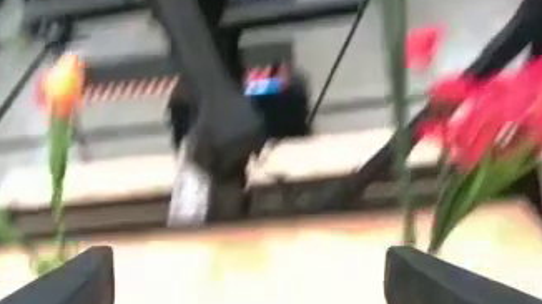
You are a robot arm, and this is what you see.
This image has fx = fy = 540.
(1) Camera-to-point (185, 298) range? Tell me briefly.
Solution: The distance from the camera to point (185, 298) is 0.613 meters.
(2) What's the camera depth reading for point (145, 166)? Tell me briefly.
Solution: The depth of point (145, 166) is 0.845 meters.
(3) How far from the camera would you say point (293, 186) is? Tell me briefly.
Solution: The camera depth at point (293, 186) is 0.741 meters.
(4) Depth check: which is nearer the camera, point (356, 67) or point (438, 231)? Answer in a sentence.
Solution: Out of point (356, 67) and point (438, 231), closest to the camera is point (438, 231).
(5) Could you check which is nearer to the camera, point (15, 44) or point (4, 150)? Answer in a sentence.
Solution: The nearer to the camera, of point (15, 44) and point (4, 150), is point (4, 150).
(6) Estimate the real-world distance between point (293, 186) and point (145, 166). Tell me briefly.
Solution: The straight-line distance between point (293, 186) and point (145, 166) is 0.254 meters.
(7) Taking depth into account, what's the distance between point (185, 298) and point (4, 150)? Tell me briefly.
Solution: From point (185, 298) to point (4, 150) it is 2.440 meters.
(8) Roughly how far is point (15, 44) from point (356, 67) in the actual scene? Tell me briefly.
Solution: distance from point (15, 44) to point (356, 67) is roughly 2.619 meters
